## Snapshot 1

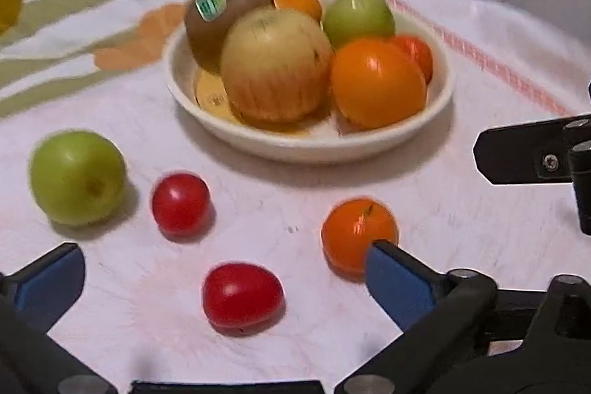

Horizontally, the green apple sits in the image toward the left.
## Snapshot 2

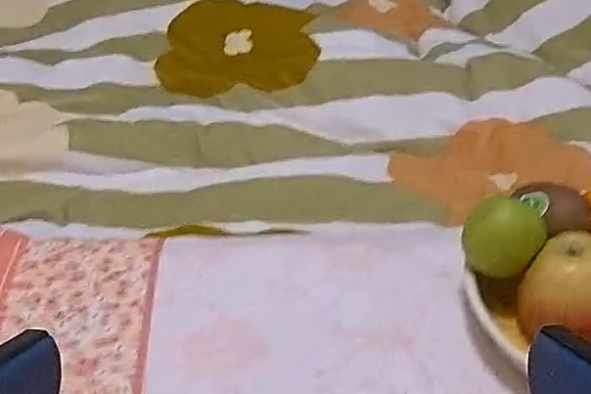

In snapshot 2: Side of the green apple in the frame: right.
